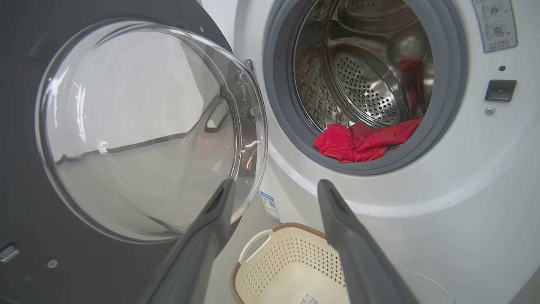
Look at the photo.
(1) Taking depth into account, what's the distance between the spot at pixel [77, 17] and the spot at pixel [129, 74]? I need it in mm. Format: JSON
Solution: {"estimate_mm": 64}
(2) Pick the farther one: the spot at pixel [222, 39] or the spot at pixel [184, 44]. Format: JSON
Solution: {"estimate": "spot at pixel [222, 39]"}
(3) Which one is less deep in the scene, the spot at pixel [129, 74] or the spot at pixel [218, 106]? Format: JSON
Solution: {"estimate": "spot at pixel [129, 74]"}
